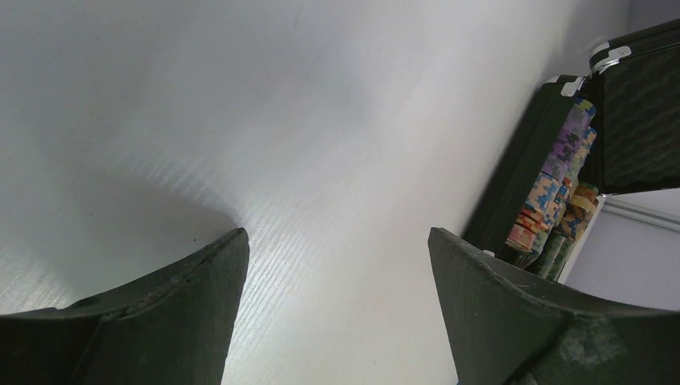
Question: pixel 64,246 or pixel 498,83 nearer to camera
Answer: Pixel 64,246

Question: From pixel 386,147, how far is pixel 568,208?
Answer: 36.6 centimetres

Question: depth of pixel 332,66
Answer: 15.6 centimetres

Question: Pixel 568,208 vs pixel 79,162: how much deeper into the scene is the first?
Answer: 34.1 centimetres

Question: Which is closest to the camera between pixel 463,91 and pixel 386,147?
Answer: Pixel 386,147

